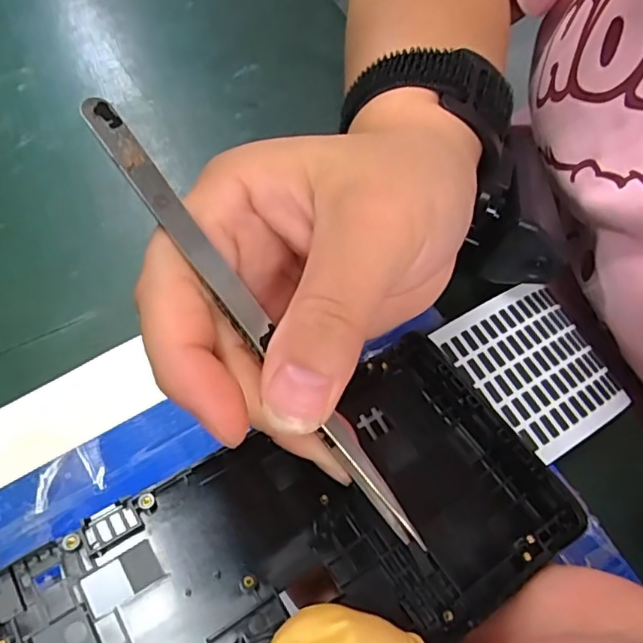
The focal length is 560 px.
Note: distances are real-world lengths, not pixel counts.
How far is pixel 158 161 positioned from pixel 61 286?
0.257 feet

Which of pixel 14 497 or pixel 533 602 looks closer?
pixel 533 602

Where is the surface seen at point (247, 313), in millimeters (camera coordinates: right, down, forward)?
(-18, -2, 134)

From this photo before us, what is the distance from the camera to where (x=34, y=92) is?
0.989ft

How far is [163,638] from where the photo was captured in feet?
0.429

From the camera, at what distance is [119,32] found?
1.046 feet

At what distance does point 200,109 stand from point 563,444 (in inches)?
9.46

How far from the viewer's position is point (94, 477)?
8.17 inches

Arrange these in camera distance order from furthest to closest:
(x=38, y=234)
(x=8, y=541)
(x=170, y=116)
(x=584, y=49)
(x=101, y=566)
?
(x=170, y=116), (x=38, y=234), (x=584, y=49), (x=8, y=541), (x=101, y=566)

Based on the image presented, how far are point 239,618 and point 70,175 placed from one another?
0.758 feet

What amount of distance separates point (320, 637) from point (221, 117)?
0.838 feet

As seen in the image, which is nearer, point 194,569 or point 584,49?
point 194,569

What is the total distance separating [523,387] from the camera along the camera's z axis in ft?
0.719

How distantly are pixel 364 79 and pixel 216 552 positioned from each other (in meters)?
0.170

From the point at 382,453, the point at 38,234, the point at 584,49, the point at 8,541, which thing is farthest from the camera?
the point at 38,234

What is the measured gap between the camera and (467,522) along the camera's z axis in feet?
0.502

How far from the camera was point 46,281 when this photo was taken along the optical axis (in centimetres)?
25.5

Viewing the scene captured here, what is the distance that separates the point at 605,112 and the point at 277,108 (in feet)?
0.512

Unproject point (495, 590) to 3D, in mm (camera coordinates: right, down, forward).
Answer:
(43, 67, 139)

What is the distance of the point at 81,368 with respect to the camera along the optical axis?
0.228 metres

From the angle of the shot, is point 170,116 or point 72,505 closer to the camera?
point 72,505

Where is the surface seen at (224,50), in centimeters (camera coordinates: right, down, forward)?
(-5.5, -15.3, 31.4)

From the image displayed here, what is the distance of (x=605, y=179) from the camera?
0.227 metres
